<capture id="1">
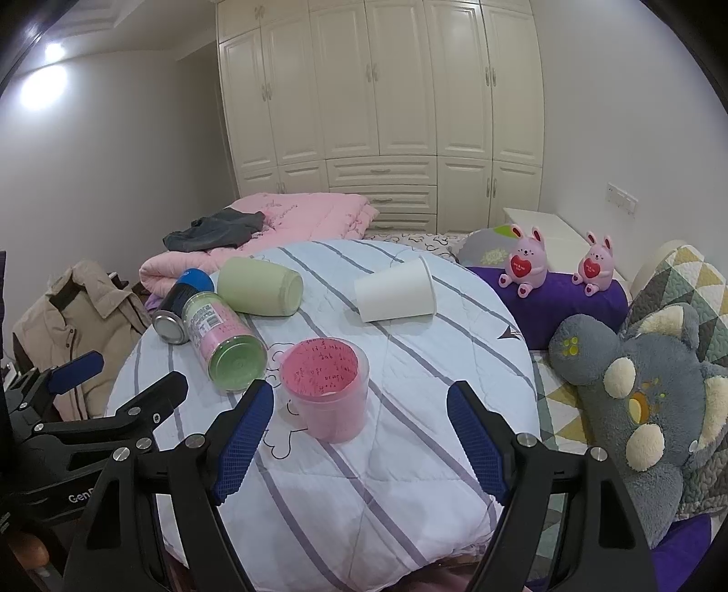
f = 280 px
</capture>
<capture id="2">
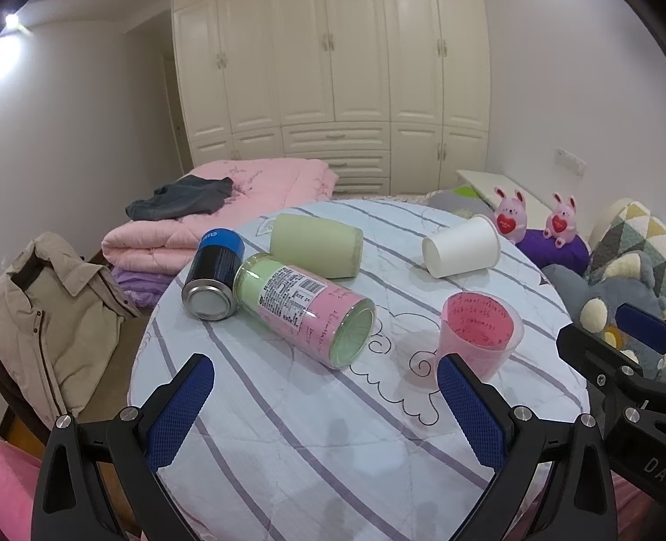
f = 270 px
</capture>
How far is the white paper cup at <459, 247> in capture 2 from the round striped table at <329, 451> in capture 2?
From the white paper cup at <459, 247> in capture 2 to the round striped table at <329, 451> in capture 2 it is 25.7 cm.
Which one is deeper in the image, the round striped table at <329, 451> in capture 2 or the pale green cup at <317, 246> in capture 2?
Of the two, the pale green cup at <317, 246> in capture 2 and the round striped table at <329, 451> in capture 2, the farther is the pale green cup.
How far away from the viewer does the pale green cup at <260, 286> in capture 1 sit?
The camera is separated from the pale green cup at <260, 286> in capture 1 by 34.2 cm.
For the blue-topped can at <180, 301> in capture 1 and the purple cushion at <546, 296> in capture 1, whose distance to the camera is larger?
Between the blue-topped can at <180, 301> in capture 1 and the purple cushion at <546, 296> in capture 1, the one lying at greater depth is the purple cushion.
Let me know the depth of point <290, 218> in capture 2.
Point <290, 218> in capture 2 appears at a camera distance of 31.8 cm.
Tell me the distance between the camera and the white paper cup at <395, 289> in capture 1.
The white paper cup at <395, 289> in capture 1 sits 30.9 cm from the camera.
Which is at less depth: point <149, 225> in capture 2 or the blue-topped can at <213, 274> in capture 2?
Looking at point <149, 225> in capture 2 and the blue-topped can at <213, 274> in capture 2, what sits nearer the lens is the blue-topped can at <213, 274> in capture 2.
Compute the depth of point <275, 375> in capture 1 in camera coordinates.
By my estimate, point <275, 375> in capture 1 is 28.8 cm from the camera.
